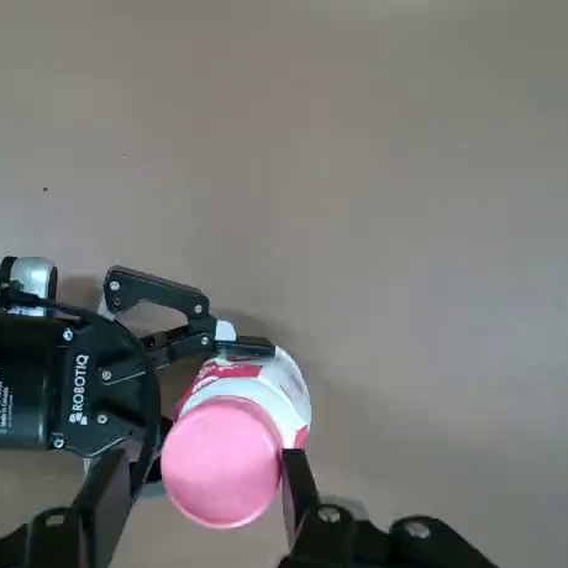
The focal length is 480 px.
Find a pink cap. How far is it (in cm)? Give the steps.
Pixel: (221, 451)
Opposite edges: (221, 398), (221, 527)
Size in the image = 527 - 398 = 129 px
Physical size ≈ 4.2 cm
Depth = focal length × physical size / size in the image = 480 × 4.2 / 129 = 15.6 cm
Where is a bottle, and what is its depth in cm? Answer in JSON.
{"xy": [243, 410], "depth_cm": 16.3}
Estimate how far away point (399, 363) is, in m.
0.350
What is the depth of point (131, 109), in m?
0.386
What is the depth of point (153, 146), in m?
0.382
